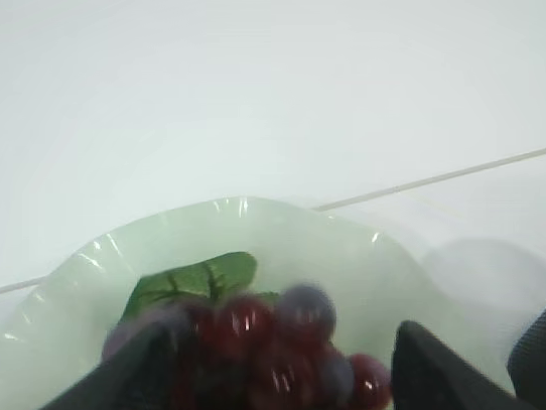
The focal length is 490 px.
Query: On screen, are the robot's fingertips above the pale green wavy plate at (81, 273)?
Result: No.
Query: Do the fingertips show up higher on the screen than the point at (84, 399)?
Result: Yes.
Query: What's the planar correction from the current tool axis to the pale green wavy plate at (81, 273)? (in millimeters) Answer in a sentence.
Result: To center the pale green wavy plate at (81, 273) on the tool axis, the gripper moves 89mm left and 28mm down.
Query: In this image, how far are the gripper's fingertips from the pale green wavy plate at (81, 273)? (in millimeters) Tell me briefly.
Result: About 137mm from the pale green wavy plate at (81, 273).
